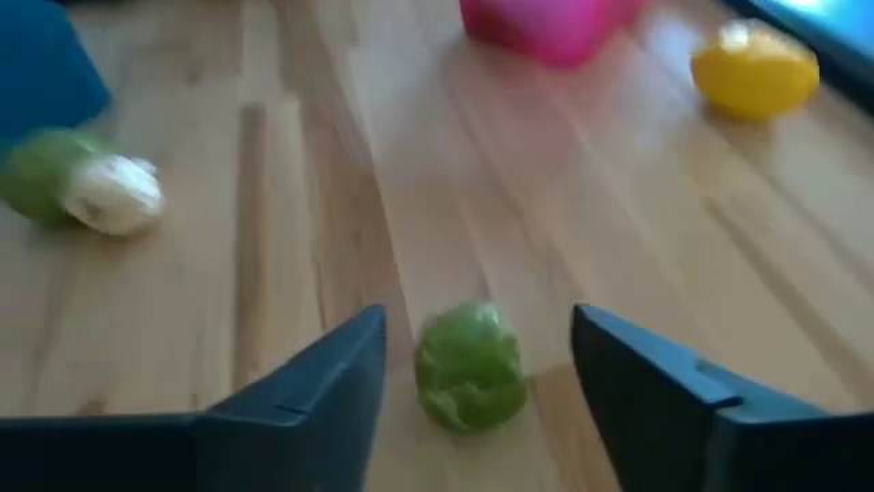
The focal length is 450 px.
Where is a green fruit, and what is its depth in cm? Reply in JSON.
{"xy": [467, 368], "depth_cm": 16.3}
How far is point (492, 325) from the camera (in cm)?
17.3
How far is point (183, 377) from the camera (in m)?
0.208
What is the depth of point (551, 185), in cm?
26.8
